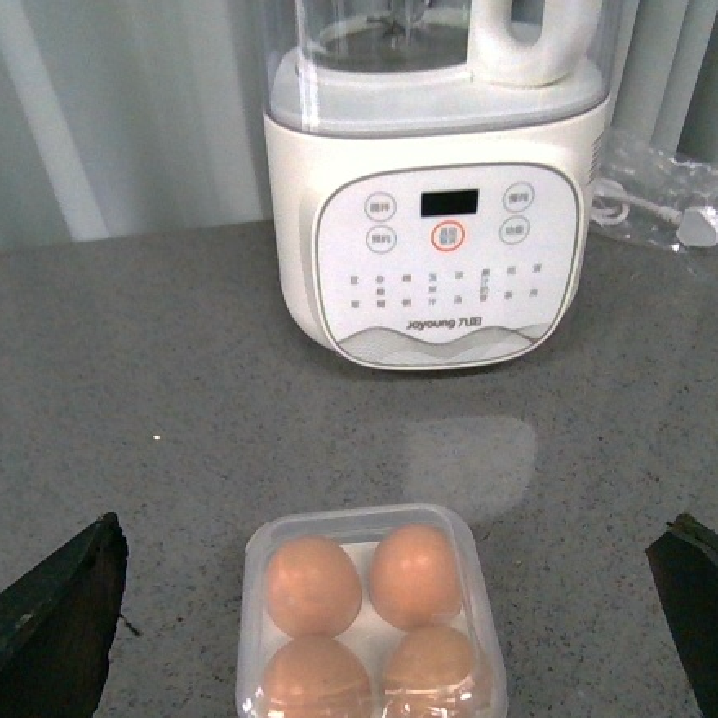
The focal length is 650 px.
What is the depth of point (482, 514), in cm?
35.3
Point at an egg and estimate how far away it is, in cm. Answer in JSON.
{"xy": [415, 586], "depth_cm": 25.8}
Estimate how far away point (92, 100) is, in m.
0.560
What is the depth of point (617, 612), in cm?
30.4
